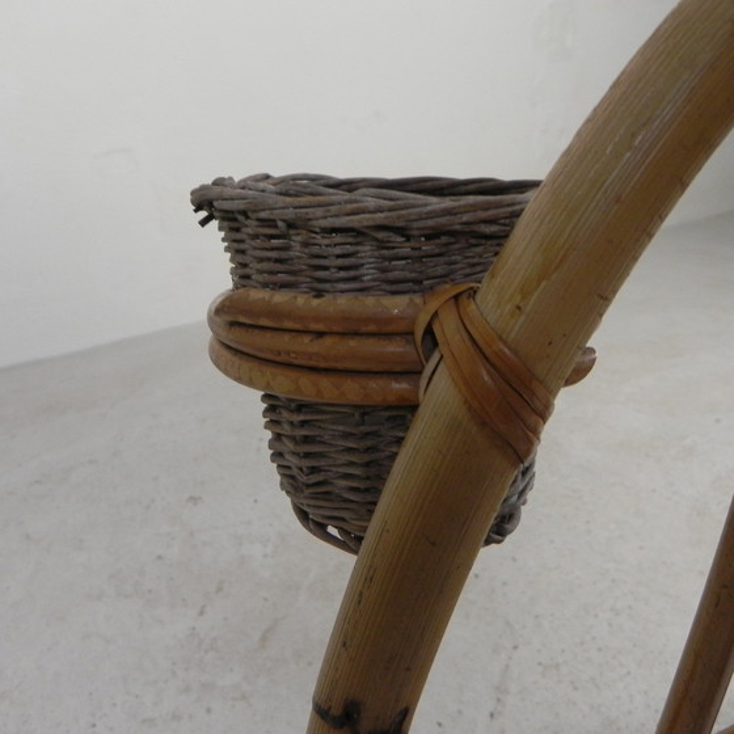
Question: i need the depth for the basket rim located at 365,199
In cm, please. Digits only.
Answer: 45.9

